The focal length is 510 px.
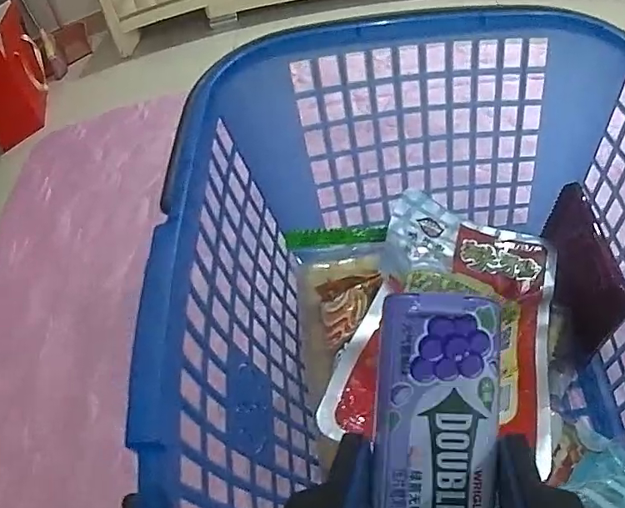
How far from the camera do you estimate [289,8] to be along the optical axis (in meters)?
1.460

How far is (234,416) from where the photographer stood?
0.149 metres

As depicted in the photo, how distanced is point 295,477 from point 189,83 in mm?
1288

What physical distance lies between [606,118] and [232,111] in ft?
0.503

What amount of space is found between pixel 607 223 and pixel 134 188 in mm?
309

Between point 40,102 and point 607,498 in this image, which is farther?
point 40,102

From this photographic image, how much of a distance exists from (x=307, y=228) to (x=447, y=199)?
71 millimetres

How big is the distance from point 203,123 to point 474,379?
0.399ft

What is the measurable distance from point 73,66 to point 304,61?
1762 millimetres

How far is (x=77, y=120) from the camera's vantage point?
135.0cm

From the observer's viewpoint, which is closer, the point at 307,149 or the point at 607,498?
the point at 607,498

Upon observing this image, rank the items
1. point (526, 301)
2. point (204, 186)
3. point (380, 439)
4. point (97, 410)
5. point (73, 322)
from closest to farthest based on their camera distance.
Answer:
point (380, 439) < point (204, 186) < point (526, 301) < point (97, 410) < point (73, 322)

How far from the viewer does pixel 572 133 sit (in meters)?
0.205

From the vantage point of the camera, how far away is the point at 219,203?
17.4 cm

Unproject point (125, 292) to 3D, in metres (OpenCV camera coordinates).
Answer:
(-0.117, 0.021, 0.301)

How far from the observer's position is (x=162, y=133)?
397 millimetres

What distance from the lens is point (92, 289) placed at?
1.015 ft

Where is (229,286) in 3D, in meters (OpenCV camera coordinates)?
(-0.028, 0.010, 0.171)

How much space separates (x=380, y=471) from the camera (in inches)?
4.55

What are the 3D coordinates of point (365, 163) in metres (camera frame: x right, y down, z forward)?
(0.024, -0.043, 0.236)

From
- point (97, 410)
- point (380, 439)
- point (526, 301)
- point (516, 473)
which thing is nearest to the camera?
point (516, 473)

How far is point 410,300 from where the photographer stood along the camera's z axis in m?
0.133

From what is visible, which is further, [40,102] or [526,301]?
[40,102]
